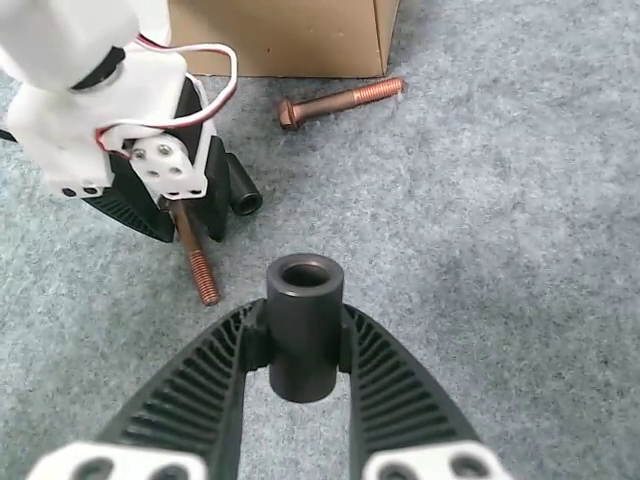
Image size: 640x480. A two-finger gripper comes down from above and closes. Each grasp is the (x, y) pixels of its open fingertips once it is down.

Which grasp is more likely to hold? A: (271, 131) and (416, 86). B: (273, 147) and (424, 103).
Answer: A

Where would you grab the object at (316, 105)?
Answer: [[270, 129], [415, 83]]

